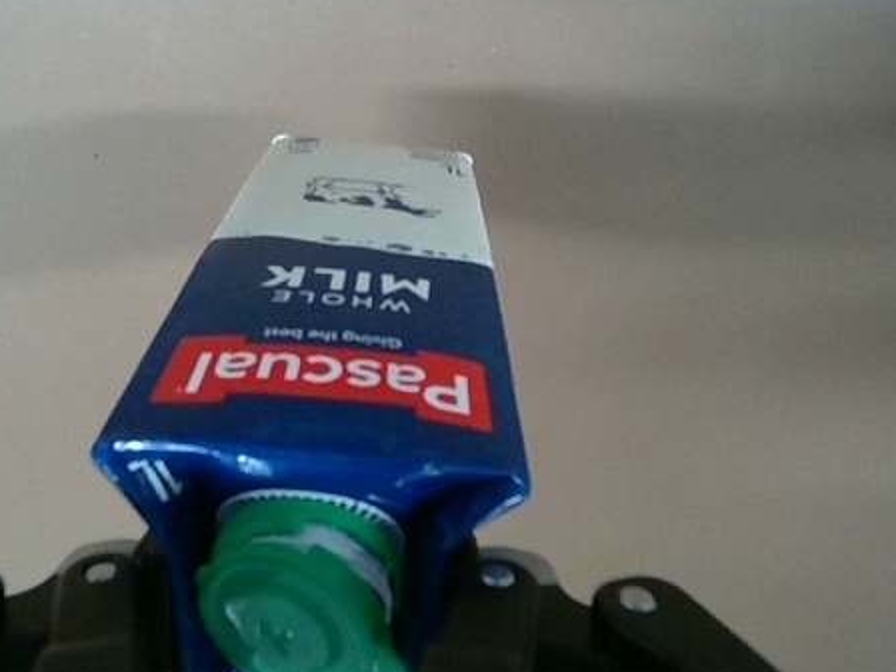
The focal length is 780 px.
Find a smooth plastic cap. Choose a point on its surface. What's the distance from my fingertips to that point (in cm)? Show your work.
Where the fingertips would meet: pixel (321, 535), depth ≈ 16.4 cm
Smooth plastic cap: pixel (295, 605), depth ≈ 11.2 cm
Forward = object depth - fingertip depth = 11.2 - 16.4 = -5.2 cm
Right of the fingertips ≈ -0.1 cm
Down from the fingertips ≈ -1.0 cm
Straight-line distance = √(forward² + right² + down²) = √((-5.2)² + (-0.1)² + (-1.0)²) = 5.3 cm
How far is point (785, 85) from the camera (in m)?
0.438
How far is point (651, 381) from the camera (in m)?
0.520
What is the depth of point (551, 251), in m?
0.484
